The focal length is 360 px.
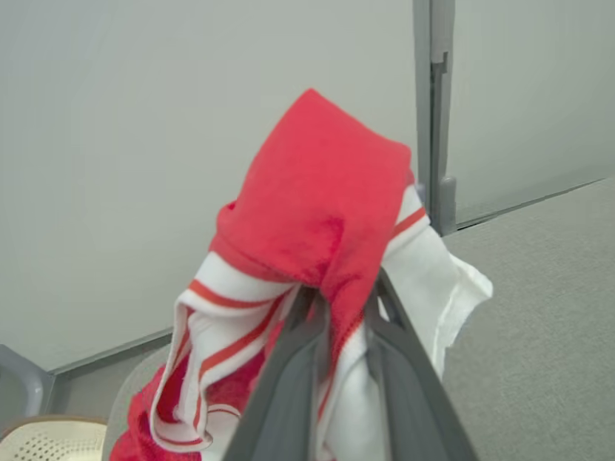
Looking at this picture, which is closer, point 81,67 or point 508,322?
point 508,322

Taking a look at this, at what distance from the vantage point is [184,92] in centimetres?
55.2

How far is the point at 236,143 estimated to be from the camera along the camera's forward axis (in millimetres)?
620

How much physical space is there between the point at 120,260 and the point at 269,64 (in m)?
0.420

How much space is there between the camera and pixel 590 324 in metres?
0.349

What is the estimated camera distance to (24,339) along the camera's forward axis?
0.701 m

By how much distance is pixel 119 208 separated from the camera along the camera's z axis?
62.0 cm

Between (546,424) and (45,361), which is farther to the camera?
(45,361)

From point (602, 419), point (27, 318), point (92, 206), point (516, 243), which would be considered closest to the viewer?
point (602, 419)

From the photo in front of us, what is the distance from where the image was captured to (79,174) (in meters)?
0.571

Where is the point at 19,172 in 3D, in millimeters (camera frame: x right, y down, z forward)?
(-397, -81, 544)

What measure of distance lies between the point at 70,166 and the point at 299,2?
0.399 m

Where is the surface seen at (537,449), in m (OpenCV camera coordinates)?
(0.202, 0.194, 0.283)

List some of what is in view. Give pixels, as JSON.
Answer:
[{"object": "garment", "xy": [317, 210]}, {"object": "cream perforated basket", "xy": [41, 460]}]

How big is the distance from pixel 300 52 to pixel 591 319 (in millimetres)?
521

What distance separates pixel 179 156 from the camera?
60.4 centimetres

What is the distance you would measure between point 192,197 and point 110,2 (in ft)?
0.947

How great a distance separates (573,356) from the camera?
330mm
